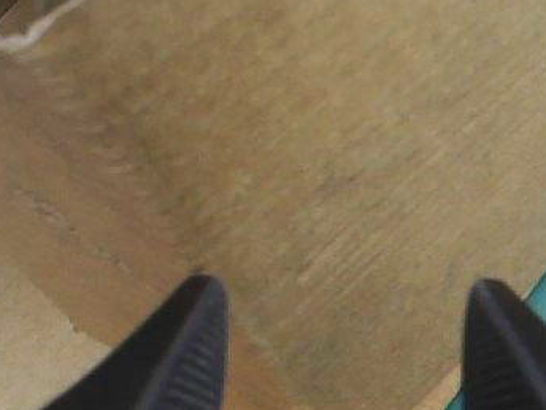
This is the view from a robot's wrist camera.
gripper-frame up/down to the box near <261, 35>	1.9 in up
L/R offset to the box near <261, 35>	0.4 in left
